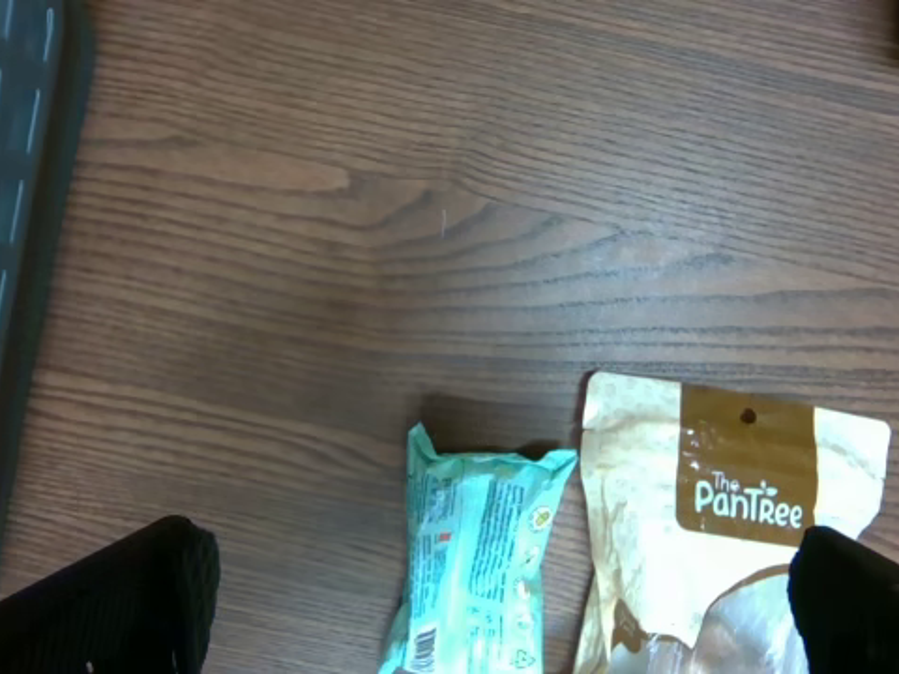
Operator: In image pixel coordinates, with x growing rightward, does the teal packet at (482, 497) have a larger x value than the PanTree pouch at (718, 468)?
Options: no | yes
Robot: no
Operator: Would moving the gripper rightward in the image take it from the PanTree pouch at (718, 468) toward the teal packet at (482, 497)?
Options: no | yes
Robot: no
